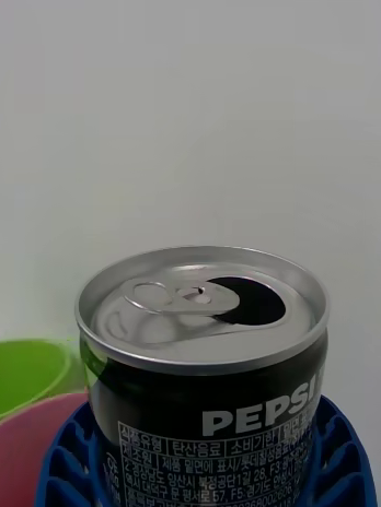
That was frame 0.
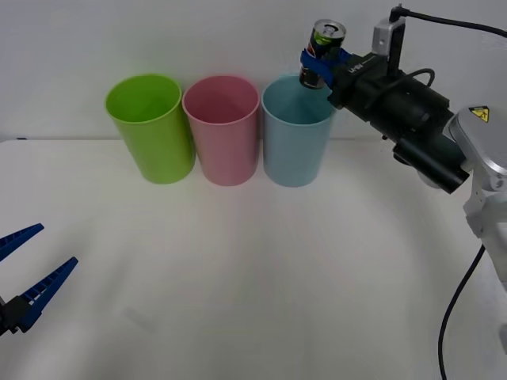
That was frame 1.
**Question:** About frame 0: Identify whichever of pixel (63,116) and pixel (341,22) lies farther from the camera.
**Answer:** pixel (63,116)

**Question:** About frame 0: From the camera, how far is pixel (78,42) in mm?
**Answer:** 380

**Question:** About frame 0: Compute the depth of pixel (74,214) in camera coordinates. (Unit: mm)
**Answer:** 432

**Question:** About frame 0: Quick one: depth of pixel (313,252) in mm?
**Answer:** 332

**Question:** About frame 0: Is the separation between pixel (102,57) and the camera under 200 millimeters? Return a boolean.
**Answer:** false

